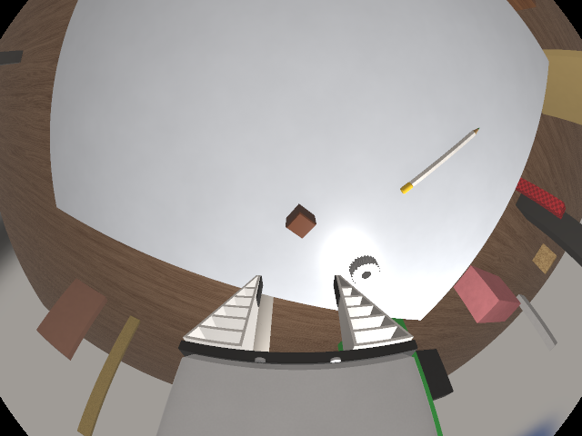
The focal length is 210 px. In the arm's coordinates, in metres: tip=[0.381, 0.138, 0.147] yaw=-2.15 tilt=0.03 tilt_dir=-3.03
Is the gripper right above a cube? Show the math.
Cube: at (300, 221)
Going straight down, the gripper lands at: (296, 226)
Error right in the picture: about 0.004 m
Error up in the picture: about 0.006 m
Picture right, in the arm's axes = (cos(yaw), sin(yaw)) = (cos(-2.15), sin(-2.15)) = (-0.547, -0.837)
Picture up, in the arm's axes = (-sin(yaw), cos(yaw)) = (0.837, -0.547)
Move = error right * picture right + error up * picture up = 0.004 * (-0.547, -0.837) + 0.006 * (0.837, -0.547) = (0.003, -0.007) m
New position = tip + move = (0.381, 0.138) + (0.003, -0.007) = (0.384, 0.131) m
Length of the move = sqrt(0.003^2 + (-0.007)^2) = 0.008 m
Lined up (within 0.02 m)? 0.008 < 0.02, so yes
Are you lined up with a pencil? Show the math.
Pencil: at (438, 162)
Going straight down, the gripper lands at: (296, 226)
Error right in the picture: about 0.160 m
Error up in the picture: about 0.068 m
Picture right, in the arm's axes = (cos(yaw), sin(yaw)) = (cos(-2.15), sin(-2.15)) = (-0.547, -0.837)
Picture up, in the arm's axes = (-sin(yaw), cos(yaw)) = (0.837, -0.547)
Move = error right * picture right + error up * picture up = 0.160 * (-0.547, -0.837) + 0.068 * (0.837, -0.547) = (-0.031, -0.171) m
New position = tip + move = (0.381, 0.138) + (-0.031, -0.171) = (0.350, -0.033) m
Length of the move = sqrt((-0.031)^2 + (-0.171)^2) = 0.174 m
Lined up (within 0.02 m)? 0.174 >= 0.02, so no
